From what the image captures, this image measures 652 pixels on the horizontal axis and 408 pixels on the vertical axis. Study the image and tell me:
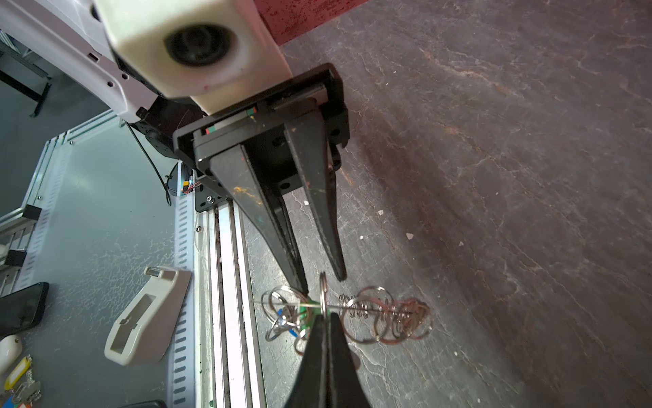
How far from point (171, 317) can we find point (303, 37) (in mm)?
587

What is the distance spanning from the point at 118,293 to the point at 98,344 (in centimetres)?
7.0

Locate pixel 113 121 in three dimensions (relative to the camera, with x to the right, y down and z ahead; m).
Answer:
(-0.563, -0.192, 0.617)

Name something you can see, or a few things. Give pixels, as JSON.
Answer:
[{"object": "green tag", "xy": [303, 310]}]

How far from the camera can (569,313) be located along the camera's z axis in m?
0.232

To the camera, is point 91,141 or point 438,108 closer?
point 438,108

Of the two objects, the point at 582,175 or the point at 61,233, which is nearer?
the point at 582,175

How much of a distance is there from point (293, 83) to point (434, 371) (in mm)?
292

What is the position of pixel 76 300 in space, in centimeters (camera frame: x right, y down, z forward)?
(-43.8, 17.1, 40.9)

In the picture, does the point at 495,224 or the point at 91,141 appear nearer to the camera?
the point at 495,224

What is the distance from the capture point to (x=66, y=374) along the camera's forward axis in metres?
0.356

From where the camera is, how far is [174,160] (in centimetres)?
48.9

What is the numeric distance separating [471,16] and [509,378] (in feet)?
1.748

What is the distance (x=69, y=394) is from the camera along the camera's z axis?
34.1cm

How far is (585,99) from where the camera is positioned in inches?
12.30

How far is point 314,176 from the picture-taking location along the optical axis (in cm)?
11.9

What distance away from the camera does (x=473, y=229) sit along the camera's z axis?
286 millimetres

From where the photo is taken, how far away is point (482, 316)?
0.820 ft
